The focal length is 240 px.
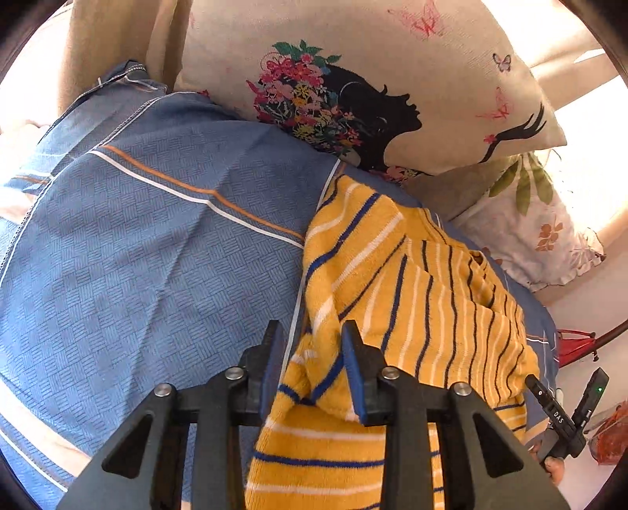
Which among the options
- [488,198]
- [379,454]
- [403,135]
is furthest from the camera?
[488,198]

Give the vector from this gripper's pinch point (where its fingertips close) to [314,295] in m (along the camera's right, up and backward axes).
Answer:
(0.001, 0.015, -0.009)

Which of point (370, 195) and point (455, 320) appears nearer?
point (370, 195)

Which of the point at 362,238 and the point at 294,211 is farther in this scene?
the point at 294,211

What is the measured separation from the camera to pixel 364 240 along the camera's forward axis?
0.154 m

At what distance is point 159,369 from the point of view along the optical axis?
10.4 cm

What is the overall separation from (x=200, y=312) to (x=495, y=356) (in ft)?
1.071

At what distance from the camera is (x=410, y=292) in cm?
19.0

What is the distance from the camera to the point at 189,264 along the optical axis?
0.458ft

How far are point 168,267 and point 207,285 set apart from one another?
28 millimetres

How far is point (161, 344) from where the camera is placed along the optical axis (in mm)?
111

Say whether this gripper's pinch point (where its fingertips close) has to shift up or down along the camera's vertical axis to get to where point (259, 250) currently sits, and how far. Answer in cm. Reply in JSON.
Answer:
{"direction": "up", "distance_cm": 4.3}

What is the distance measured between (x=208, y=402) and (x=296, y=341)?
92mm

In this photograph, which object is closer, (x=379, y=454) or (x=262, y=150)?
(x=379, y=454)

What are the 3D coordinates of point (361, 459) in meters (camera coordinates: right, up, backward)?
(0.033, -0.130, -0.116)

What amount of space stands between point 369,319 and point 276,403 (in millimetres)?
84

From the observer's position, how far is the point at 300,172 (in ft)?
0.714

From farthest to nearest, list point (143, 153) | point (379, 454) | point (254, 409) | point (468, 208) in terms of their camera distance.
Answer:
point (468, 208) → point (143, 153) → point (379, 454) → point (254, 409)

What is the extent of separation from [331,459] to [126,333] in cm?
14.4

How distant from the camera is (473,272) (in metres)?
0.253

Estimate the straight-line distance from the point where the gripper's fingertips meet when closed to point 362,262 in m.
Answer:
0.052

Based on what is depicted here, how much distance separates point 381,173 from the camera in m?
0.274

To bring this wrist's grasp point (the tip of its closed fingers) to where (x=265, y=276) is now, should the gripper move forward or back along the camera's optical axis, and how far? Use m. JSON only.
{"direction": "forward", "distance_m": 0.030}

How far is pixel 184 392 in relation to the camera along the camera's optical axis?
0.068 metres

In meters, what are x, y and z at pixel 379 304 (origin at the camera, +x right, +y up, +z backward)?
(0.049, -0.031, -0.170)

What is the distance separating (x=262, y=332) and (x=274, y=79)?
7.99 inches

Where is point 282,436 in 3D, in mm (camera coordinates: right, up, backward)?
(-17, -99, -110)
